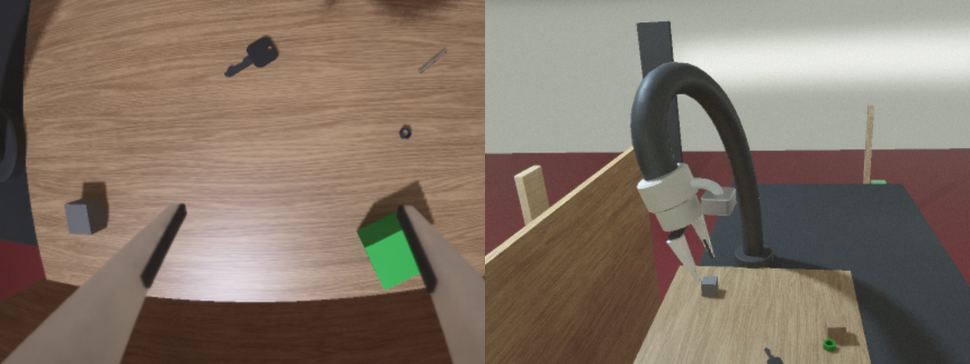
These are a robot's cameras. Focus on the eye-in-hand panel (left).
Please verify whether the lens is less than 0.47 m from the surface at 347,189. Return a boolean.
True
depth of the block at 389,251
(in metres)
0.237 m.
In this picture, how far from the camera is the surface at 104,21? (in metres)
0.298 m.
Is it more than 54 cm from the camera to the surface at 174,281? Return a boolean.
False
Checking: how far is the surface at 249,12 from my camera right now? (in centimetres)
27.0 cm.
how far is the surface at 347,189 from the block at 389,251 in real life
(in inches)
2.7 in.
